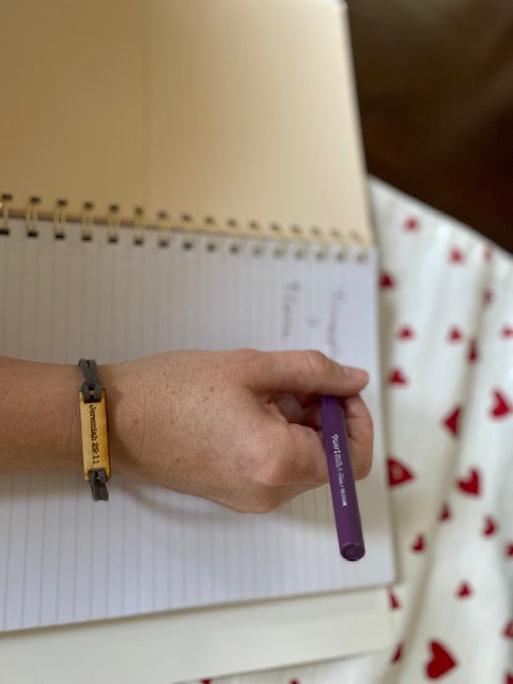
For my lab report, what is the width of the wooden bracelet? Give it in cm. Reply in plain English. roughly 1.0 cm
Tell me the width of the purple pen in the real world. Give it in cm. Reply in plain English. Looks like 1.0 cm.
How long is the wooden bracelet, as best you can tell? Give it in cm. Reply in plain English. Around 6.1 cm, longest side.
